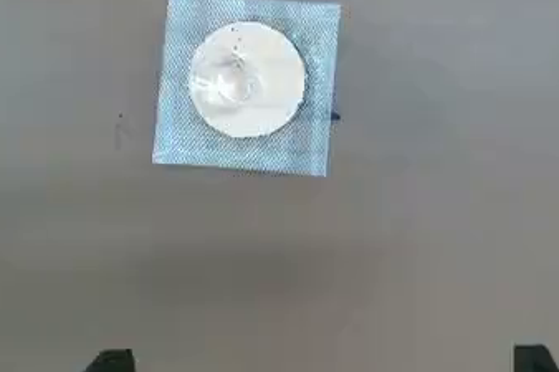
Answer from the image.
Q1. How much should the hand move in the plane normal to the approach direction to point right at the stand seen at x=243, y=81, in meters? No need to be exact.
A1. left by 0.08 m, then up by 0.05 m

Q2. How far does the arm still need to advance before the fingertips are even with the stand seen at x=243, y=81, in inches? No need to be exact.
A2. 12 in

